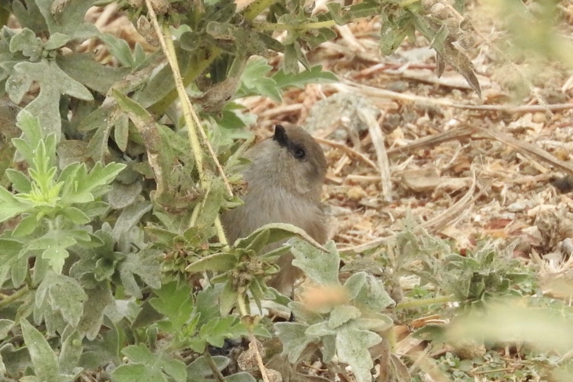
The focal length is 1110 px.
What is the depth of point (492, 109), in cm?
43.4
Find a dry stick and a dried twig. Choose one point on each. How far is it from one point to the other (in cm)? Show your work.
Dry stick: at (378, 153), depth: about 43.9 cm
Dried twig: at (347, 151), depth: about 45.3 cm
Gap across the image: about 1.2 cm
Depth gap = 45.3 - 43.9 = 1.4 cm
Total distance = sqrt(gap across the image^2 + depth gap^2) = sqrt(1.2^2 + 1.4^2) = 1.8 cm
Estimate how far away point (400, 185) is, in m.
0.424
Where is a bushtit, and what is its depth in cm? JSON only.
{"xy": [282, 193], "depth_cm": 39.1}
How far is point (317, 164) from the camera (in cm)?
40.4
